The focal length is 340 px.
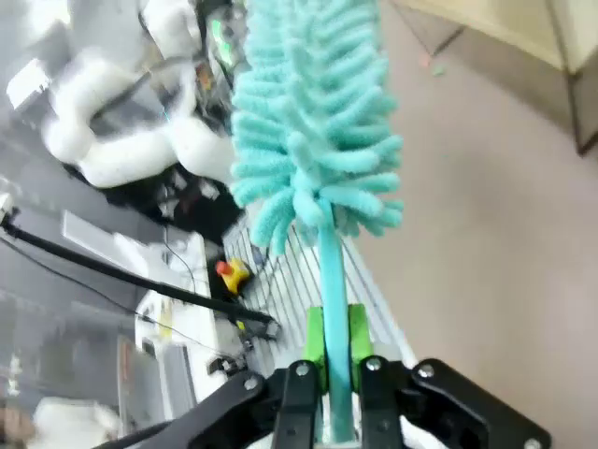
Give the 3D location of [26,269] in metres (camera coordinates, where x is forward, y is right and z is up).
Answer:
(2.571, -2.569, -0.354)

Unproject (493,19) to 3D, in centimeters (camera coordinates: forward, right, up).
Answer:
(31.2, 25.4, 26.9)

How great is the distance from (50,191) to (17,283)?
1.121 meters

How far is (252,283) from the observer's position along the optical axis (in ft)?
3.296

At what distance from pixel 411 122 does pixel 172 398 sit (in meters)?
0.993

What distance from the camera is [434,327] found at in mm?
438

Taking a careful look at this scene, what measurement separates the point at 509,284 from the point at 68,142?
906 millimetres

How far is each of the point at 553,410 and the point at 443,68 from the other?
0.599m

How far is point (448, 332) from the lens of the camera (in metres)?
0.421

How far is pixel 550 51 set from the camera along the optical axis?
0.254 metres

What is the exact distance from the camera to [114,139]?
0.749m

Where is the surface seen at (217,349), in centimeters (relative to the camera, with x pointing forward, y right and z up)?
(88.4, -20.5, -31.9)

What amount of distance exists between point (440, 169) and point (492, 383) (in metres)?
0.336

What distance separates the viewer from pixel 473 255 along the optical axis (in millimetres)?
428

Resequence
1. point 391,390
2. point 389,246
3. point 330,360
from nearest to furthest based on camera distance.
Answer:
point 391,390
point 330,360
point 389,246

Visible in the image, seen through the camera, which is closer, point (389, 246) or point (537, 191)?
point (537, 191)

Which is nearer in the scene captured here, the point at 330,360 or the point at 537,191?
the point at 330,360

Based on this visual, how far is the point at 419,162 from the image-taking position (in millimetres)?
551

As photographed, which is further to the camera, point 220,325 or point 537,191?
point 220,325

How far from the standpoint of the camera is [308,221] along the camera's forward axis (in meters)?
0.124

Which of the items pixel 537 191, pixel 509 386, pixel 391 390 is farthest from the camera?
pixel 537 191

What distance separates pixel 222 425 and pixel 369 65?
0.447 feet

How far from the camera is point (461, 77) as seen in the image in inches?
20.59
